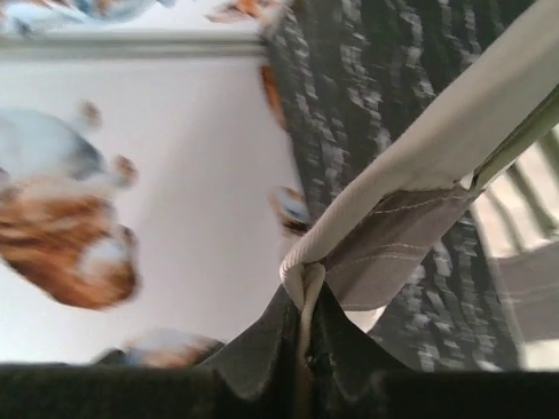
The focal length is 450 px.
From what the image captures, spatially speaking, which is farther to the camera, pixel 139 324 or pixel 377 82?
pixel 139 324

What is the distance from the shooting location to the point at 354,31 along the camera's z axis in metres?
0.54

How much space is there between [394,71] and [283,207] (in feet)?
1.20

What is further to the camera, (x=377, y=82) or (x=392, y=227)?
(x=377, y=82)

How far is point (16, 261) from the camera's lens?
0.64 meters

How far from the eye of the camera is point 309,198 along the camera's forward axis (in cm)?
72.4

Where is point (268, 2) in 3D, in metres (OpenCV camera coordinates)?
(-0.016, -0.330, 0.737)

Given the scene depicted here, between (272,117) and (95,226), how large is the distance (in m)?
0.35

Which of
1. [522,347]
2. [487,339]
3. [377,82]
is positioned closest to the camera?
[522,347]

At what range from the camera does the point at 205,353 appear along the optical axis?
700mm

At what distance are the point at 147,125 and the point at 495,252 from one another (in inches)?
22.29

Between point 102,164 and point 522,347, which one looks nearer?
point 522,347

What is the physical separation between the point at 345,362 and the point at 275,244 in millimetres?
704

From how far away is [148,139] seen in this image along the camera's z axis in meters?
0.74

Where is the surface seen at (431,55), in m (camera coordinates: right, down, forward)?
(0.148, -0.150, 0.434)

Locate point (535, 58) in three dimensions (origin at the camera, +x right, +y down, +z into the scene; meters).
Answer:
(0.069, -0.041, 0.117)

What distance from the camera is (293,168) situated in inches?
30.32

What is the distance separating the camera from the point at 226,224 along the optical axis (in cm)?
75.8

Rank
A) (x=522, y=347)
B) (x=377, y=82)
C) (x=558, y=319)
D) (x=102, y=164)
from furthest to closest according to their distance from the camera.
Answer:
(x=102, y=164)
(x=377, y=82)
(x=522, y=347)
(x=558, y=319)

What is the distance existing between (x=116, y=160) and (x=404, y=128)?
17.75 inches

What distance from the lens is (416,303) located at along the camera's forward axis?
0.52 metres

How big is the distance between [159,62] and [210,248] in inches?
12.73

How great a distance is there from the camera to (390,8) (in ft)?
1.57
